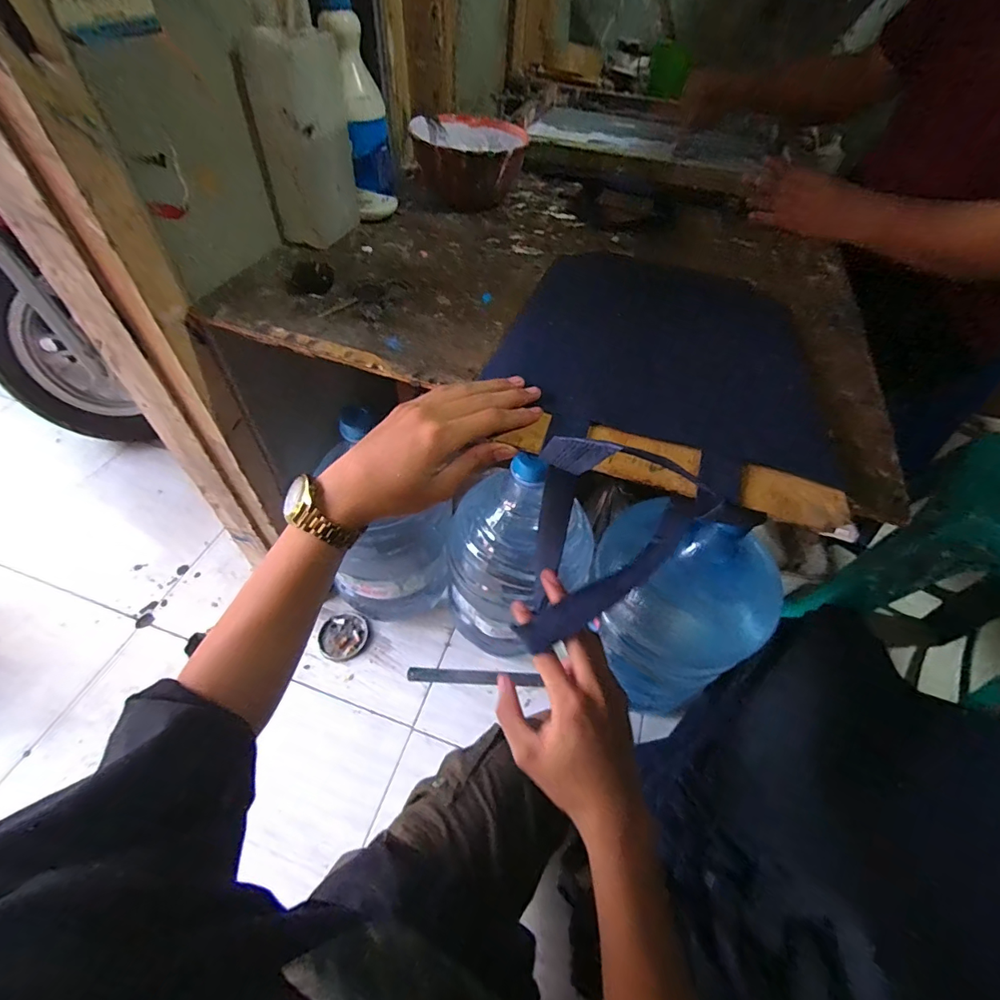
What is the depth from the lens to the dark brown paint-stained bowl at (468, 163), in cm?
69.5
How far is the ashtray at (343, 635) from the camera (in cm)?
92.1
